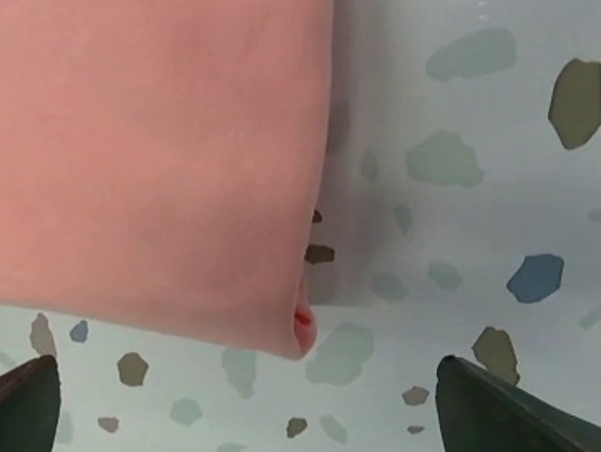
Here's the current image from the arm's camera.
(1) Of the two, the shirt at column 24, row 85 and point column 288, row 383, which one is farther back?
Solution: Point column 288, row 383 is further away.
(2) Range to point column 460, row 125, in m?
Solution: About 0.171 m.
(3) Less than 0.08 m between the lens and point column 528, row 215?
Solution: nope
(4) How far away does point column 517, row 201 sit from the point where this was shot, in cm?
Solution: It's about 17.3 cm away.
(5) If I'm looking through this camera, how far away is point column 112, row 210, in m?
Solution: 0.178 m, roughly.
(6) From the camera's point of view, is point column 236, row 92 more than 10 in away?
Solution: nope
